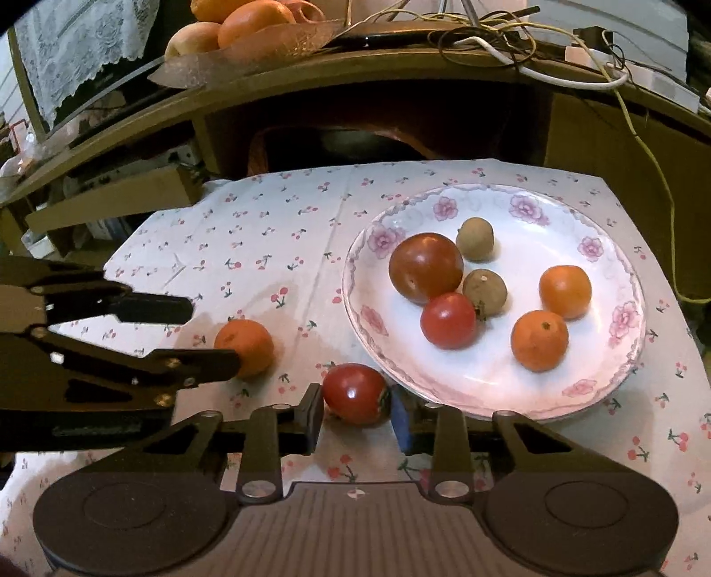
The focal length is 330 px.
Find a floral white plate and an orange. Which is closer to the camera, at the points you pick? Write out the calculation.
Floral white plate: at (600, 377), depth ≈ 12.4 cm
Orange: at (247, 346), depth ≈ 17.5 cm
Comparison: 12.4 < 17.5
Closer to the camera: floral white plate
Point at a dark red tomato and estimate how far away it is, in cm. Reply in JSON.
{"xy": [425, 265], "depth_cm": 17.3}
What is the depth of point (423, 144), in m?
0.344
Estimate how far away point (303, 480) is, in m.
0.147
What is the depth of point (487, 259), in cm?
21.1
